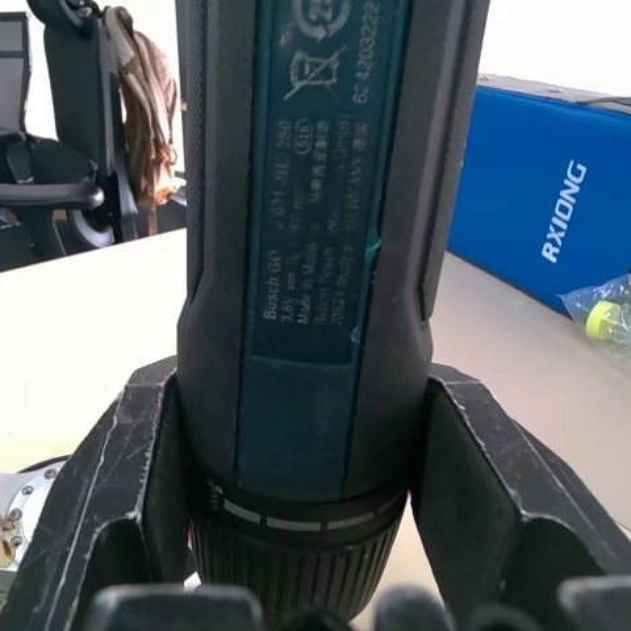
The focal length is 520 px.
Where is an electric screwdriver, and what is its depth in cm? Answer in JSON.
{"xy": [329, 105], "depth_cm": 5.5}
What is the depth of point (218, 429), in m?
0.07
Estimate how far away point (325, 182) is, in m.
0.06
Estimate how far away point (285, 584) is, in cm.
7.8
